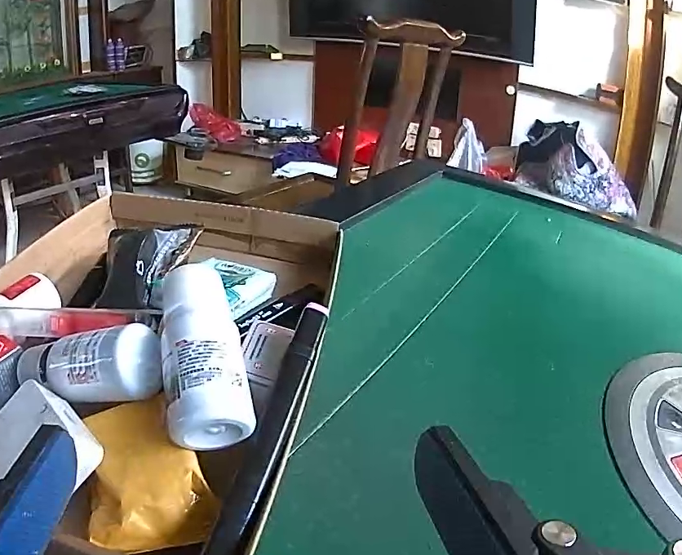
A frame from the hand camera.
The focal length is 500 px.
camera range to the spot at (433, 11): 199.1 centimeters
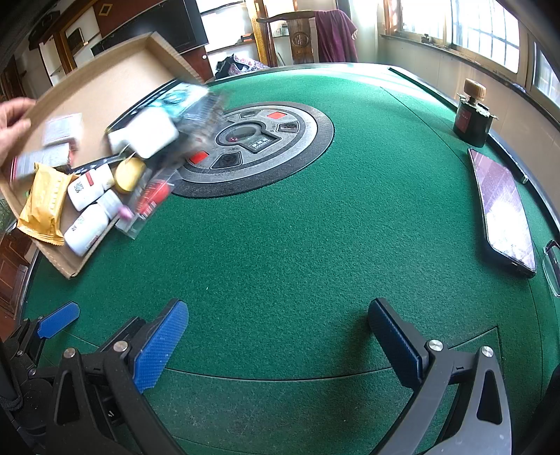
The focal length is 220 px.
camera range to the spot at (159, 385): 10.0 centimeters
